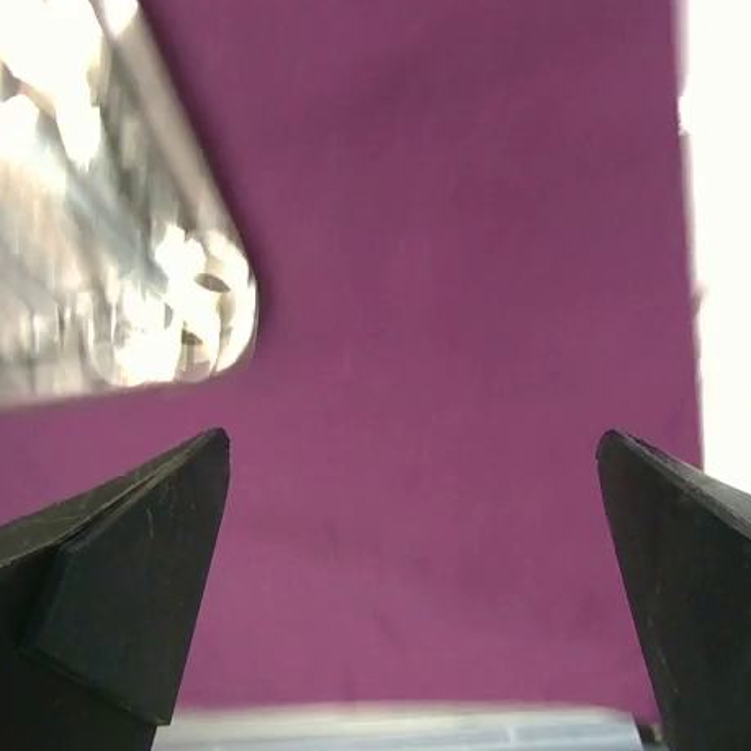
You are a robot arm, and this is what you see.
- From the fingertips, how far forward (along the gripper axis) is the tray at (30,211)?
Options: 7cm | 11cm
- 11cm
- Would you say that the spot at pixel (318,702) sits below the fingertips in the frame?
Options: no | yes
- yes
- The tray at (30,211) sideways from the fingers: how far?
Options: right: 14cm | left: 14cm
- left: 14cm
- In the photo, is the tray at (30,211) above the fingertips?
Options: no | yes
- yes
